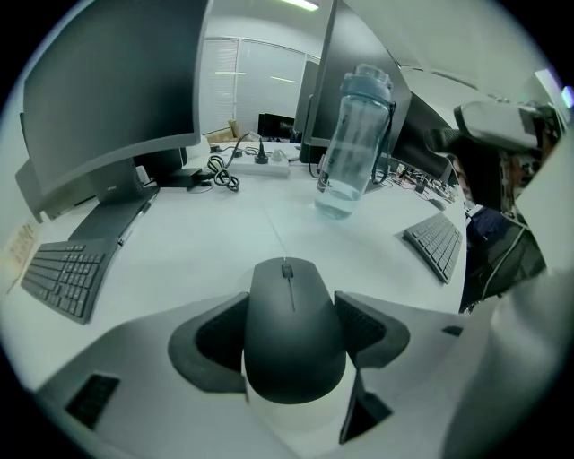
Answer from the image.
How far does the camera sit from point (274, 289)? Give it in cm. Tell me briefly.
It's 10.6 centimeters away.

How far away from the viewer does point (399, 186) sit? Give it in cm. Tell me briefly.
56.3 centimeters, roughly.

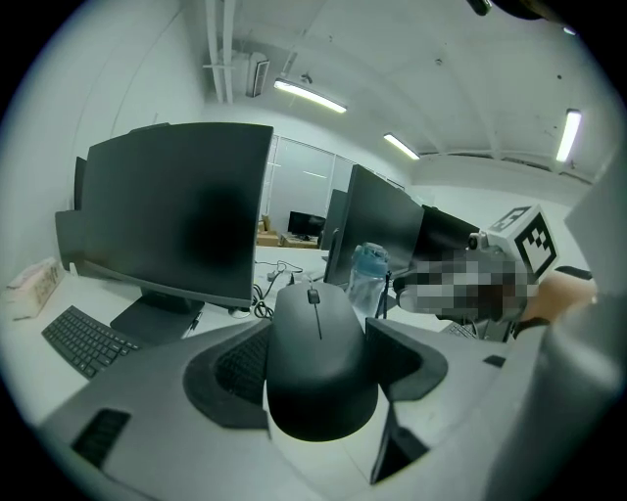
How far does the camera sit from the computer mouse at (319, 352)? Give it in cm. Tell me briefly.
It's 6.7 centimeters away.

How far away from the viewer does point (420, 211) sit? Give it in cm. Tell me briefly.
58.6 centimeters, roughly.

